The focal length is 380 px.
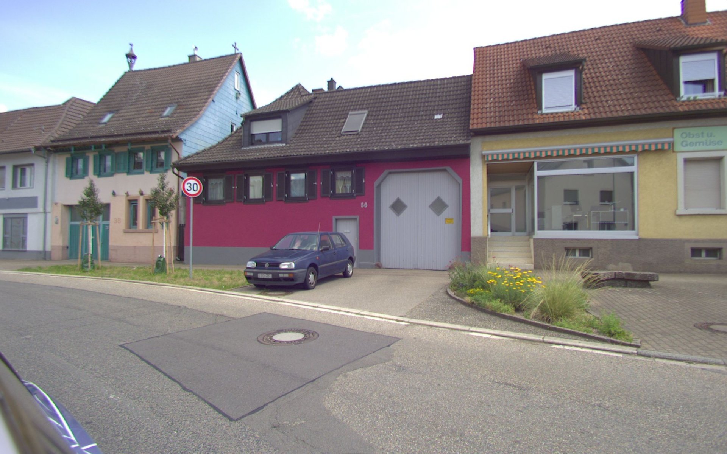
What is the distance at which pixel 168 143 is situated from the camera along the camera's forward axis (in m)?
17.4

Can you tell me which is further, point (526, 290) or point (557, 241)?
point (557, 241)

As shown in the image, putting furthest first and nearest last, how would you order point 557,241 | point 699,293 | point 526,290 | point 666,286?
1. point 557,241
2. point 666,286
3. point 699,293
4. point 526,290

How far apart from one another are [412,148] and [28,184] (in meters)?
22.3

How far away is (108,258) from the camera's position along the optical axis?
19580 millimetres

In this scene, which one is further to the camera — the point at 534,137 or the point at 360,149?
the point at 360,149

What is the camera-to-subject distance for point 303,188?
15.8m

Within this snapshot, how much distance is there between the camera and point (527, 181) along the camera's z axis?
1485 cm

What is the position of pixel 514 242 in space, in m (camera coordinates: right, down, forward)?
(5.79, 0.61, 13.93)

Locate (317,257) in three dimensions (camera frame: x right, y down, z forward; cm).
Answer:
(-104, 80, 974)

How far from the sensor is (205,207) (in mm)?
17266

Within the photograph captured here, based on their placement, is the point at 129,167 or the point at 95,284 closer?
the point at 95,284

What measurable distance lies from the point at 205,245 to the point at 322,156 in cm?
709

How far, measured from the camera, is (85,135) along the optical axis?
68.3 feet

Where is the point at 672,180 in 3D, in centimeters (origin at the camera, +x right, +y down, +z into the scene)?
(955, -133, 1146)

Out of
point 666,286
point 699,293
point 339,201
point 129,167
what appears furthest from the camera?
point 129,167

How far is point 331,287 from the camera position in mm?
9754

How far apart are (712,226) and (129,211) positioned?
2320cm

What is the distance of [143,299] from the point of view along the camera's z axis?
848cm

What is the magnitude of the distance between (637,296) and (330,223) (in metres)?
10.2

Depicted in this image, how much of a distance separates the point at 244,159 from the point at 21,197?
15.2m

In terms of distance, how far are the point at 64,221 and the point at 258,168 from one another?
42.0 feet

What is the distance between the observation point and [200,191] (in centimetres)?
1154
